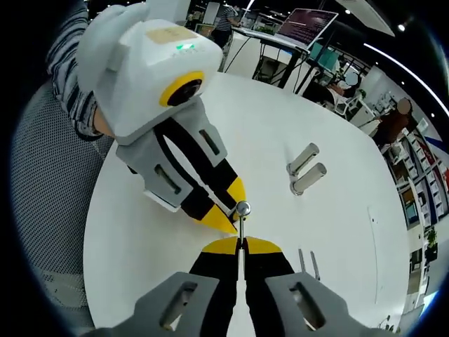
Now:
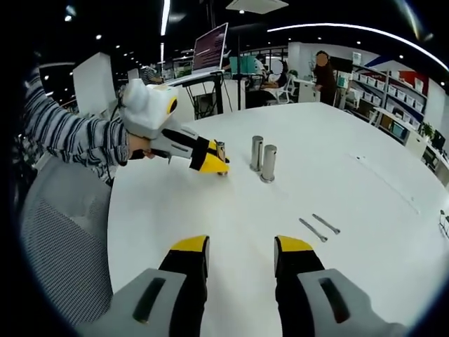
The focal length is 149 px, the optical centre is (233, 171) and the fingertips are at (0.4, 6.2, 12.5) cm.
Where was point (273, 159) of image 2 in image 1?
[316, 179]
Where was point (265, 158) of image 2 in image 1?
[309, 171]
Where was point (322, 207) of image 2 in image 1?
[321, 248]
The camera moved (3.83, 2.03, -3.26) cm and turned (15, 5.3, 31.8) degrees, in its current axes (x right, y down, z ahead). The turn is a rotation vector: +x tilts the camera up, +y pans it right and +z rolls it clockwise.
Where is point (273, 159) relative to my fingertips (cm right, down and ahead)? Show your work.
In image 1: (316, 179)
Lens distortion: too large to triangulate
Depth by eye ~ 22.8 cm
Right of the camera ~ 6.4 cm
Down from the camera ~ -2.0 cm
From the fingertips = (right, down, depth) - fingertips = (6.4, -2.0, 22.8) - (0.4, 6.2, 12.5) = (6.0, -8.2, 10.3) cm
Between the fingers? no
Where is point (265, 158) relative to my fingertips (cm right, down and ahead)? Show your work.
In image 1: (309, 171)
Lens distortion: too large to triangulate
Depth by eye ~ 23.3 cm
Right of the camera ~ 5.1 cm
Down from the camera ~ -2.2 cm
From the fingertips = (right, down, depth) - fingertips = (5.1, -2.2, 23.3) - (0.4, 6.2, 12.5) = (4.7, -8.4, 10.8) cm
Between the fingers? no
